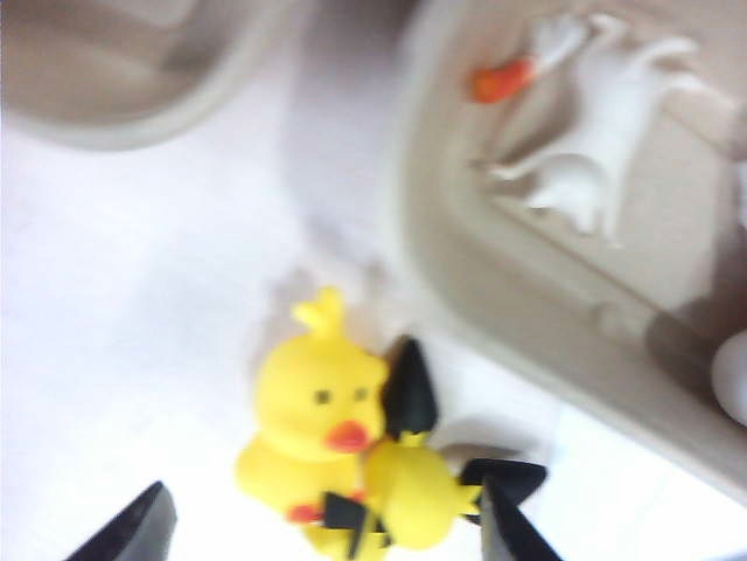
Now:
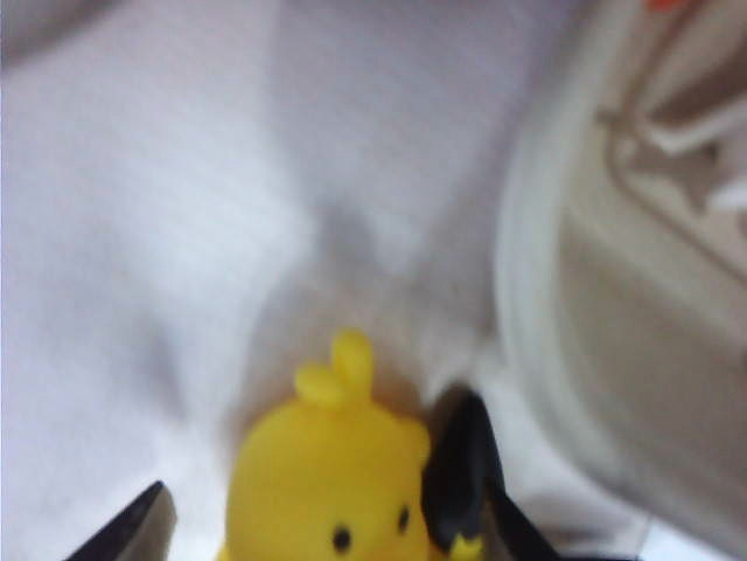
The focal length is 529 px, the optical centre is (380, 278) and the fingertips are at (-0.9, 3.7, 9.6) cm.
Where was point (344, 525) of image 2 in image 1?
[321, 390]
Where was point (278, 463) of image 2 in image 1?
[283, 360]
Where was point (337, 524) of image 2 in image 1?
[316, 389]
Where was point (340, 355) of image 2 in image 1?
[323, 300]
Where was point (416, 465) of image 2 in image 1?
[374, 377]
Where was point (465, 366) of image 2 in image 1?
[408, 323]
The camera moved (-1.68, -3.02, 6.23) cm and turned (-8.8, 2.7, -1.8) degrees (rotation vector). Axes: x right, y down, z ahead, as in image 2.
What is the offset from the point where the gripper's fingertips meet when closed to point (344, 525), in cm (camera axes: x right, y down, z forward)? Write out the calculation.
In image 1: (321, 390)
Lens distortion: small
With the camera's turn undone = (321, 390) rotated by (8.8, -2.7, 1.8) degrees = (295, 305)
Disparity in y = 305 - 525 = -220 px
Pixels from centre = 305 - 278 = 27 px
Depth = (focal length · move down - pixels from centre · move ahead) / disparity = (529 · (-3.02) - 27 · 6.23) / (-220) = (-1597.58 - 168.21) / (-220) = -1765.79 / (-220) = 8.0 cm
Right of the camera = (x - centre x) · depth / focal length = (344 - 380) · 8.0 / 529 = -0.5 cm
Down from the camera = (y - centre y) · depth / focal length = (525 - 278) · 8.0 / 529 = 3.7 cm
From the fingertips = (right, down, depth) - fingertips = (-0.5, 3.7, 8.0) - (-0.9, 3.7, 9.6) = (0.4, 0.0, -1.6) cm
Would the fingertips close on that exact spot? yes
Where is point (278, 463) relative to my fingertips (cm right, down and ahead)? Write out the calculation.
In image 1: (283, 360)
Lens distortion: small
With the camera's turn undone = (283, 360) rotated by (8.8, -2.7, 1.8) degrees = (257, 275)
Disparity in y = 275 - 463 = -188 px
Pixels from centre = 275 - 278 = -3 px
Depth = (focal length · move down - pixels from centre · move ahead) / disparity = (529 · (-3.02) - (-3) · 6.23) / (-188) = (-1597.58 - (-18.69)) / (-188) = -1578.89 / (-188) = 8.4 cm
Right of the camera = (x - centre x) · depth / focal length = (278 - 380) · 8.4 / 529 = -1.6 cm
Down from the camera = (y - centre y) · depth / focal length = (463 - 278) · 8.4 / 529 = 2.9 cm
From the fingertips = (right, down, depth) - fingertips = (-1.6, 2.9, 8.4) - (-0.9, 3.7, 9.6) = (-0.7, -0.8, -1.2) cm
Would the fingertips close on that exact spot? maybe
